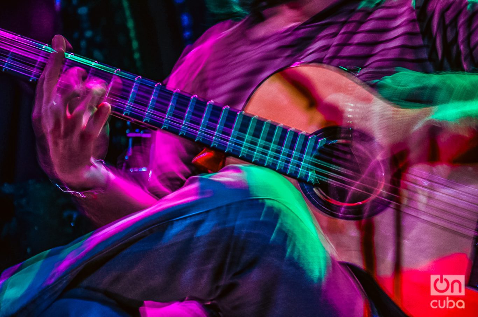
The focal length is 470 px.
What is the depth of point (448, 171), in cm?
61.4
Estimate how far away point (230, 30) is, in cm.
84.8
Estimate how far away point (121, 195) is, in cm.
74.7
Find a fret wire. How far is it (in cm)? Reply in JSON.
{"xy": [307, 156], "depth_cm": 62.5}
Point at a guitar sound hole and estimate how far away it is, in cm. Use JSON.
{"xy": [351, 175], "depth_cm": 62.7}
